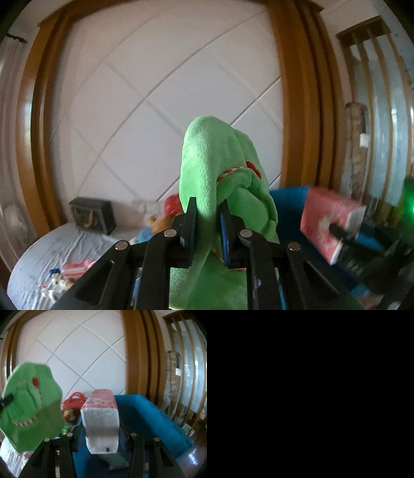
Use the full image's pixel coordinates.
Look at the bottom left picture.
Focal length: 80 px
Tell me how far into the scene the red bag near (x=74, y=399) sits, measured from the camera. That's 0.723 meters.
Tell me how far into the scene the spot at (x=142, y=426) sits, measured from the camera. That's 0.487 meters.
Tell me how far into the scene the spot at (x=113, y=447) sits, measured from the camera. That's 0.098 meters.
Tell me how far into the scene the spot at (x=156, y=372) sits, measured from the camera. That's 0.649 meters.
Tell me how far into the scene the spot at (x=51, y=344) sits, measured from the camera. That's 0.583 meters.
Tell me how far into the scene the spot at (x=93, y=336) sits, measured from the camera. That's 0.620 meters.
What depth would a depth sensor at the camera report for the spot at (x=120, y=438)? Somewhere near 0.086 meters.
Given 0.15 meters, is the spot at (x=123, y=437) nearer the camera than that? Yep
